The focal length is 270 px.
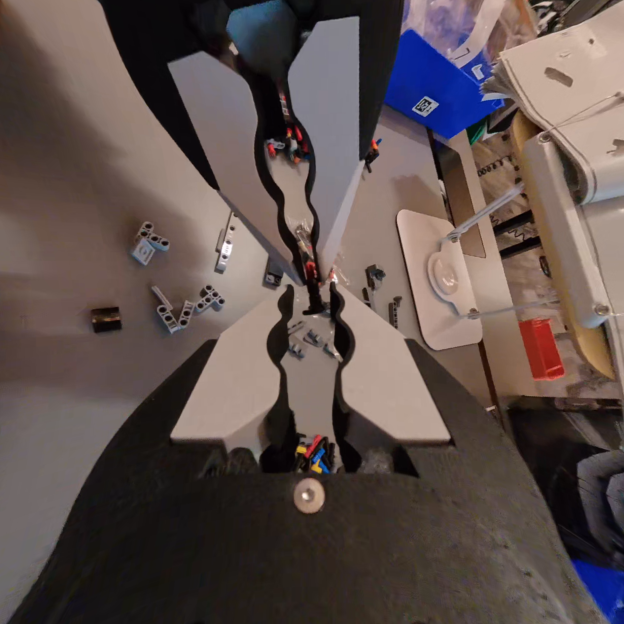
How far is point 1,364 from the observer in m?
0.164

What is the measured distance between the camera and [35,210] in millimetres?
190

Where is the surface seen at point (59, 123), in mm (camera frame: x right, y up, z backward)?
(-200, 150, -211)

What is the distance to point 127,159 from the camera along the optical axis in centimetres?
23.1

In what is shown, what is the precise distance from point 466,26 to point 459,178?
0.244m

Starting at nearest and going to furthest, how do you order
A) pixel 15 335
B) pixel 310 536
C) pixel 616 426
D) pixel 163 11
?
pixel 310 536, pixel 163 11, pixel 15 335, pixel 616 426

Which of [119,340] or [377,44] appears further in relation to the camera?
[119,340]

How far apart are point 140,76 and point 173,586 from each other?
0.447 ft

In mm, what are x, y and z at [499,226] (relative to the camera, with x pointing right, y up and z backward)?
(1296, 591, -1837)

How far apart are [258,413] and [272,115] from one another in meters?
0.127

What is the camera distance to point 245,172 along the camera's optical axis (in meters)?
0.109

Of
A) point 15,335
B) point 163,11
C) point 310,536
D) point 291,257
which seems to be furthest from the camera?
point 15,335

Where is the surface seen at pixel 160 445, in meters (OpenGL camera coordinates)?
(-0.035, -0.031, -0.061)

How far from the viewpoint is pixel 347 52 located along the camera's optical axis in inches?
3.46

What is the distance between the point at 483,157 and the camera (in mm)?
2706

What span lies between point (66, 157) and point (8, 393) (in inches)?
6.95

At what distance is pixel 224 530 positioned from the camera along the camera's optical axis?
1.77 inches

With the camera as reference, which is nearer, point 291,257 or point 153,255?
point 291,257

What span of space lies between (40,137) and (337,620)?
0.319m

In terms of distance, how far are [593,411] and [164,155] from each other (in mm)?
616

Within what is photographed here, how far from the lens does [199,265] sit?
242 millimetres

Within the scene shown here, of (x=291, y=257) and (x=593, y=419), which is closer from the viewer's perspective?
(x=291, y=257)

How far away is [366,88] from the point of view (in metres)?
0.094
